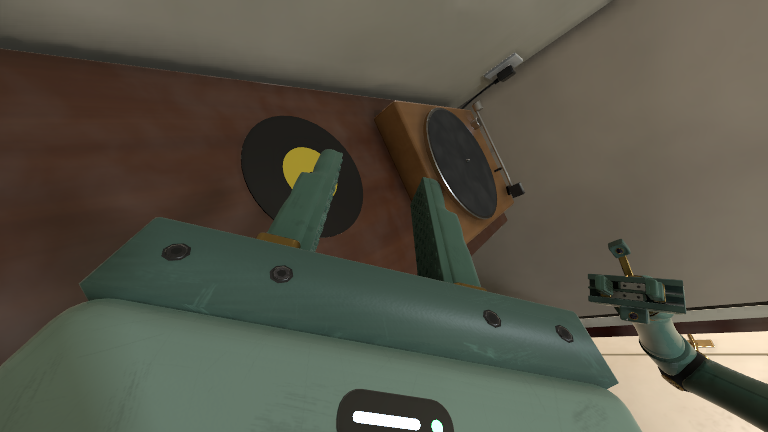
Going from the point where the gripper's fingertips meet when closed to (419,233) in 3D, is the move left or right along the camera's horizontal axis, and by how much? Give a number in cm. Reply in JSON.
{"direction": "right", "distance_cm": 2.0}

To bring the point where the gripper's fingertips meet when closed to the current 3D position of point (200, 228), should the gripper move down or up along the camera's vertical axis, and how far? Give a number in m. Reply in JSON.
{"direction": "down", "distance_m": 0.023}

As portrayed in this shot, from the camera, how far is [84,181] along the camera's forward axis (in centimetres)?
21.1

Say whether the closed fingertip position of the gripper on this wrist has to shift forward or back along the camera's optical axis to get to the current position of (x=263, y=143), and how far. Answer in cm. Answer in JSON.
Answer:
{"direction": "forward", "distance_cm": 17.7}

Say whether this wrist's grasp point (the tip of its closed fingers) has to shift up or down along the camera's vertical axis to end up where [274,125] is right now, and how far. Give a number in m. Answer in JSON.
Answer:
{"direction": "up", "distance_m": 0.096}

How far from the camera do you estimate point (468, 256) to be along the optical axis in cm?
10.4

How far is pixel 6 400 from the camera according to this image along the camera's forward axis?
0.032 metres

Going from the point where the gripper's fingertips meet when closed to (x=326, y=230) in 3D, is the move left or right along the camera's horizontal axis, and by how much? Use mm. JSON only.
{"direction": "left", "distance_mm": 71}

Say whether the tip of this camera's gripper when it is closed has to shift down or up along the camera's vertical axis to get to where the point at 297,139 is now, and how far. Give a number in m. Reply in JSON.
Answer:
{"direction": "up", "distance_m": 0.083}

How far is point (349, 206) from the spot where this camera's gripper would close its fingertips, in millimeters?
243

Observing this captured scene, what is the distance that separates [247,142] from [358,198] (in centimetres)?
16.3

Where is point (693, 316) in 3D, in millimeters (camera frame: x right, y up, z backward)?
(772, -251, -679)

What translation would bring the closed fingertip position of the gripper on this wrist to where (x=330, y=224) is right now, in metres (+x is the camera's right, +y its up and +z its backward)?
(-0.067, -0.031, -0.205)

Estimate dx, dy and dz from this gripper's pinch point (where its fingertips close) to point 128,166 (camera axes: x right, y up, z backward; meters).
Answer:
(-0.215, 0.022, -0.081)

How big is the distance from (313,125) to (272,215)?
160 mm

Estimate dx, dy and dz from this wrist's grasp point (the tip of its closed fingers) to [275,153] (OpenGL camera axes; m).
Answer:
(-0.130, 0.057, -0.184)

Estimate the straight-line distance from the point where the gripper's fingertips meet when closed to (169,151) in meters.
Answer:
0.230

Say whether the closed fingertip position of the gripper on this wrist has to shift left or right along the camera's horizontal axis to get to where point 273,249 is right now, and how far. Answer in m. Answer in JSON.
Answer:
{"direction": "left", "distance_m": 0.022}

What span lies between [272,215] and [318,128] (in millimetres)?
162

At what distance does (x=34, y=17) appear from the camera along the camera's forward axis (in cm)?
20.8
